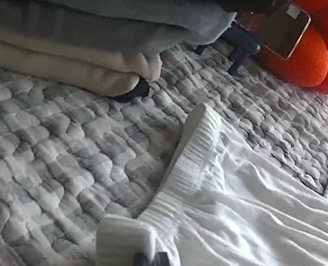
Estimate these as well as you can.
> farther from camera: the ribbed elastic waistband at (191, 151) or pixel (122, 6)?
ribbed elastic waistband at (191, 151)
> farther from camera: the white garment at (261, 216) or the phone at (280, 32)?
phone
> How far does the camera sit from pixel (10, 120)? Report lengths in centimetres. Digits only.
24.2
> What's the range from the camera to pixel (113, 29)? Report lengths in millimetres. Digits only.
262
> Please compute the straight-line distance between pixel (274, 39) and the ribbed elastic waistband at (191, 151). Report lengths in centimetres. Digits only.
25.9
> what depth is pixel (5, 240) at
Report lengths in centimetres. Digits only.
16.5
